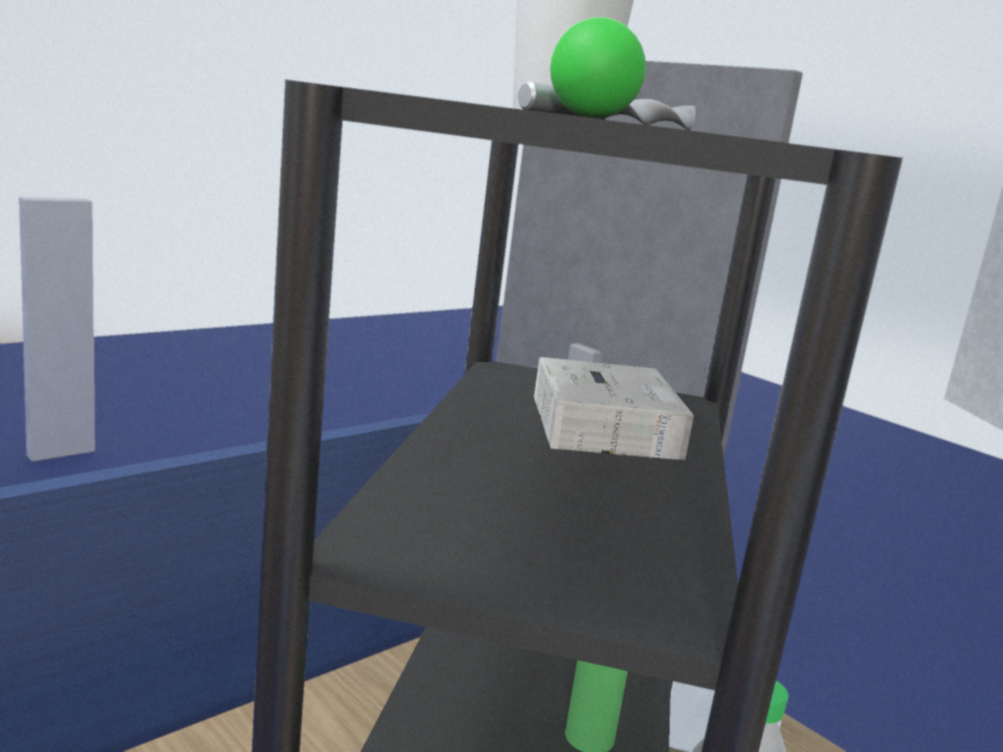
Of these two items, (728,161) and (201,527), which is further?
(201,527)

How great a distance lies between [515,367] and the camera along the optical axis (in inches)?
23.89

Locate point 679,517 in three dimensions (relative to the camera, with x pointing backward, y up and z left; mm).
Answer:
(-404, -64, -80)

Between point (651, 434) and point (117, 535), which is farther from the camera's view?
point (117, 535)

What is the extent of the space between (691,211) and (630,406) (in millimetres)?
2023

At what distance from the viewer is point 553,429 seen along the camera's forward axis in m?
0.464

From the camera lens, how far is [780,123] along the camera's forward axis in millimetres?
2174

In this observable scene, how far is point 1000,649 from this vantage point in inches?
107.81

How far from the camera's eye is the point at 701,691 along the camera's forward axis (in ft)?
2.717

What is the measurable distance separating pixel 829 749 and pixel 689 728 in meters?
0.127

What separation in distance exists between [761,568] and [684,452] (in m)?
0.198

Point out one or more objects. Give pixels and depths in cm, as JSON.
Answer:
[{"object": "cylinder", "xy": [595, 707], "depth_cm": 48.6}, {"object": "box", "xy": [611, 409], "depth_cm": 46.3}]

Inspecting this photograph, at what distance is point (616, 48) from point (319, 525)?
651mm

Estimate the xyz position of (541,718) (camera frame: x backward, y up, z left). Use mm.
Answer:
(-518, -198, -23)

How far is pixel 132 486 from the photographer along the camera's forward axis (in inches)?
29.46

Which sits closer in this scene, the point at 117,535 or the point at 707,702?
the point at 117,535

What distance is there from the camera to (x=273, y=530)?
1.002 ft

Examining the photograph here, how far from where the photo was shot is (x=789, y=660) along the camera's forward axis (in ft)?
8.332
